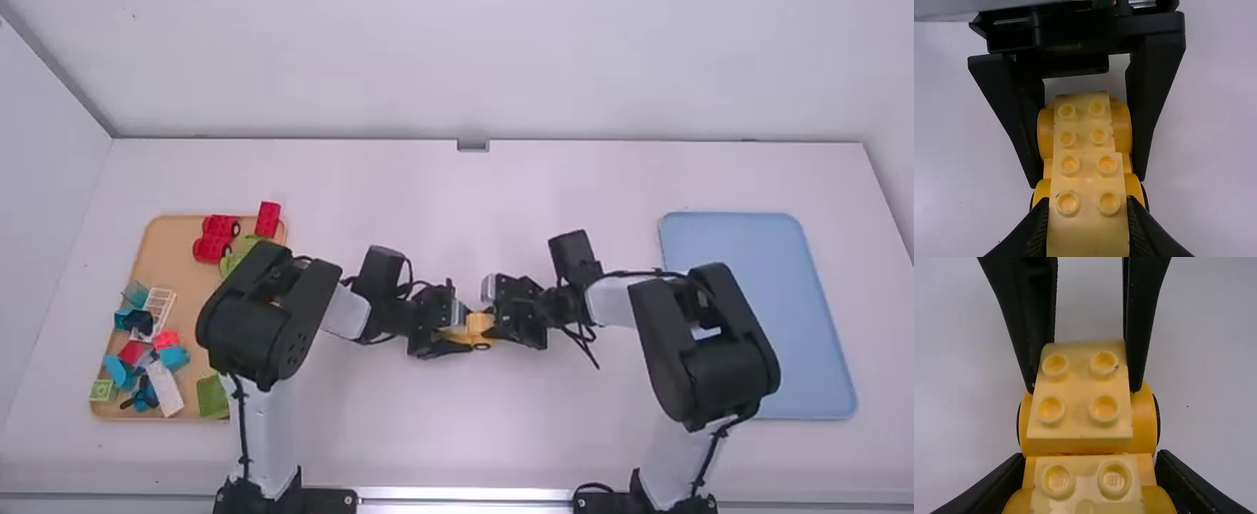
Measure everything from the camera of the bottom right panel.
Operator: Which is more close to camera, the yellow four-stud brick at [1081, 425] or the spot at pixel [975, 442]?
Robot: The yellow four-stud brick at [1081, 425].
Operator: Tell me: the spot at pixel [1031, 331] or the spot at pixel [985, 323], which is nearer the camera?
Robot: The spot at pixel [1031, 331].
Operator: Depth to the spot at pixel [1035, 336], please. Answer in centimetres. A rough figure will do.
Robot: About 8 centimetres.
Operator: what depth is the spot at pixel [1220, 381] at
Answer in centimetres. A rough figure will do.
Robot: About 13 centimetres.
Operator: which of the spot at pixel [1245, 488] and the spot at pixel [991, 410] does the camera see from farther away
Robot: The spot at pixel [991, 410].
